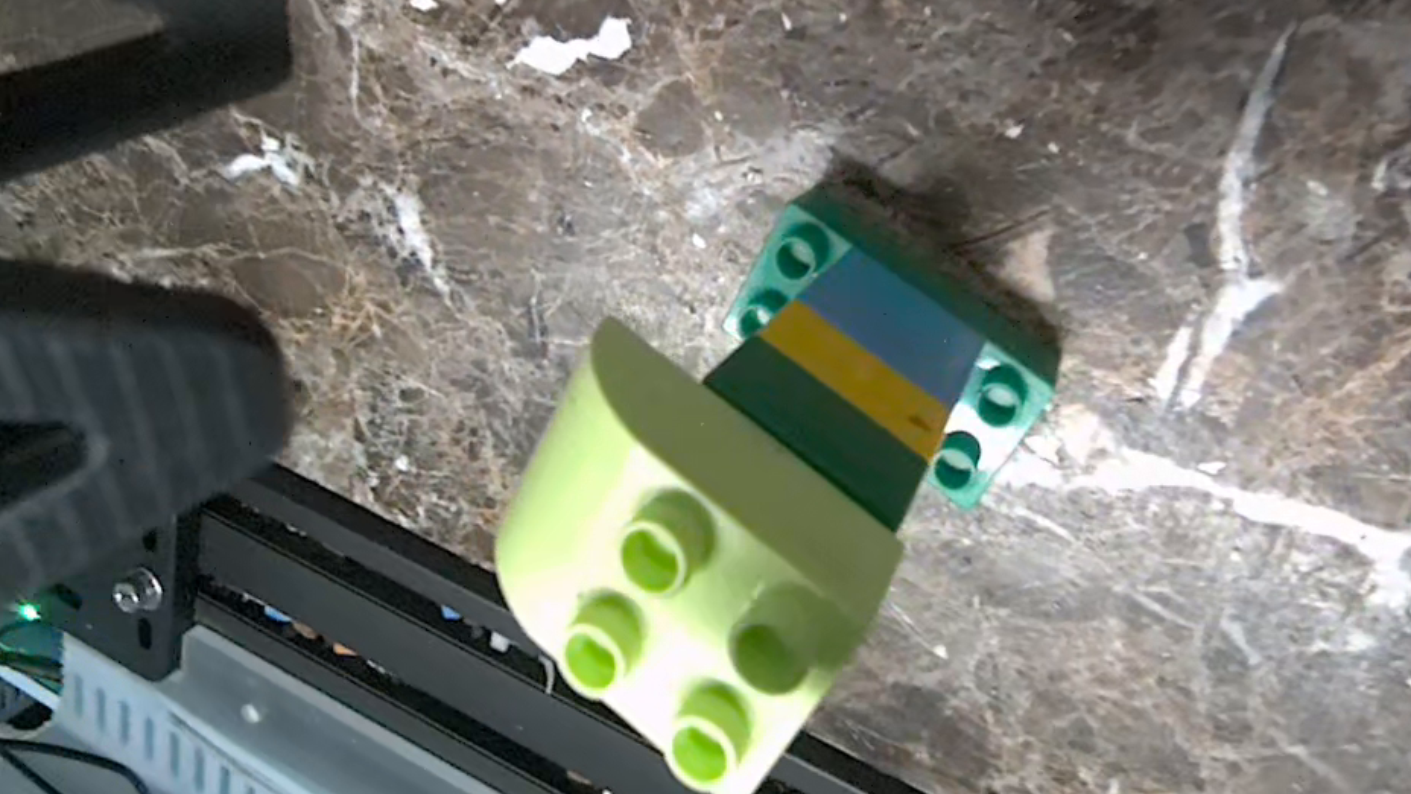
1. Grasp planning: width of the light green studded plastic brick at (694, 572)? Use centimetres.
4.5 cm.
